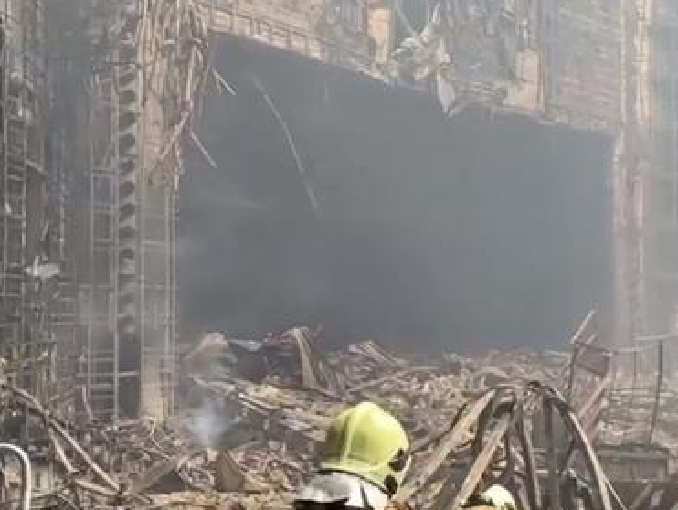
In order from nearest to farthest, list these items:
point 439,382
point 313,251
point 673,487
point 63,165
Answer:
point 673,487
point 63,165
point 439,382
point 313,251

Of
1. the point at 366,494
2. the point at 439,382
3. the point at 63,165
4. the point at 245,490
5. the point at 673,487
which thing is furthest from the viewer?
the point at 439,382

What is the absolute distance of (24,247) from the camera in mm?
13777

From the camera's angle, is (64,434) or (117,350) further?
(117,350)

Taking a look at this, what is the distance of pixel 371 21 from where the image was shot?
2183 centimetres

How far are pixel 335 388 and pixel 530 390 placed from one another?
434 inches

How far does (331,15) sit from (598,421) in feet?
36.2

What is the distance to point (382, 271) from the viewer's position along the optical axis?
2660 centimetres

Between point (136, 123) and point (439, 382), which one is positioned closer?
point (136, 123)

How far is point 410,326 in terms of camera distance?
2745 cm

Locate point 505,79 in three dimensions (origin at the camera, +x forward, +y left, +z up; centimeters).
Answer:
(2506, -389, 409)

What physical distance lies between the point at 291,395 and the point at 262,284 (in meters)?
7.56

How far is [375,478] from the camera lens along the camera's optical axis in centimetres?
279

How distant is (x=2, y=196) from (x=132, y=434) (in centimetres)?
368

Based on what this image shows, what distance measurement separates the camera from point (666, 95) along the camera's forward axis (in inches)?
1213

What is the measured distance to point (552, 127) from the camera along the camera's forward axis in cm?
2659

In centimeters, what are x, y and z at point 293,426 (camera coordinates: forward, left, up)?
(1477, 63, -238)

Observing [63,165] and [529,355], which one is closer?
[63,165]

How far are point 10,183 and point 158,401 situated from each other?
3.99 metres

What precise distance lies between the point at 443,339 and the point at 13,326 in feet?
53.3

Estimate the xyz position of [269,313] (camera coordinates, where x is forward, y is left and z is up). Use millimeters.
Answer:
(24434, 1573, -1336)

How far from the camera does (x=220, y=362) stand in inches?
707

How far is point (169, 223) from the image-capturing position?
16206 mm
